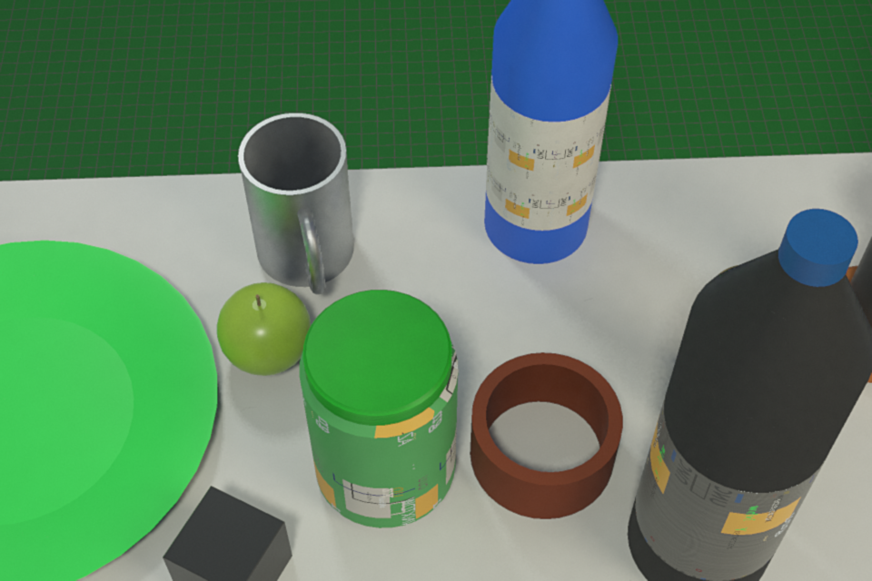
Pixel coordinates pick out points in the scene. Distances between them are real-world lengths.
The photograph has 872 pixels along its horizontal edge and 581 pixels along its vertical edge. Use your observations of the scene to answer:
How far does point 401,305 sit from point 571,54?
18.2cm

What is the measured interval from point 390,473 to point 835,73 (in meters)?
1.364

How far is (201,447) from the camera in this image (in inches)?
32.11

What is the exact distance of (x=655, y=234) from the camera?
36.77 inches

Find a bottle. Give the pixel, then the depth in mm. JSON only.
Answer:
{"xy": [752, 407], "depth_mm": 585}

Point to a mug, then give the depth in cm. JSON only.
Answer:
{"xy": [300, 213], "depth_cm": 83.2}

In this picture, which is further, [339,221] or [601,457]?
[339,221]

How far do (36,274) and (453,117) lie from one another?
1007 mm

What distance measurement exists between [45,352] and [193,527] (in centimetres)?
20.0

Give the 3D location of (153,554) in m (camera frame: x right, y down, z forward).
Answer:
(-0.174, 0.163, 0.792)

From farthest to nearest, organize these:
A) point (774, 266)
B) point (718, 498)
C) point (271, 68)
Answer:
point (271, 68) > point (718, 498) > point (774, 266)

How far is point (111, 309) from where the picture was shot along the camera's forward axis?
2.902 feet

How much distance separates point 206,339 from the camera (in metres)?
0.862

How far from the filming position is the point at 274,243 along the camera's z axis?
87.1 centimetres

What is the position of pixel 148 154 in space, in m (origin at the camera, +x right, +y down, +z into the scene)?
(-0.401, -0.189, 1.789)

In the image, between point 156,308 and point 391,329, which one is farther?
point 156,308

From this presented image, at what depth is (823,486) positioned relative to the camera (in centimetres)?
81.9

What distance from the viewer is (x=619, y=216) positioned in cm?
94.4

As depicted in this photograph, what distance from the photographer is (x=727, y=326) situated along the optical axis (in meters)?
0.584
